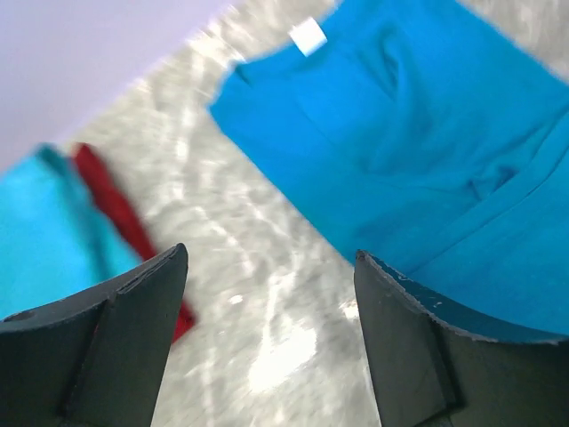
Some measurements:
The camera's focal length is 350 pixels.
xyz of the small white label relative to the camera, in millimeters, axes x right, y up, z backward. (23, 171, -327)
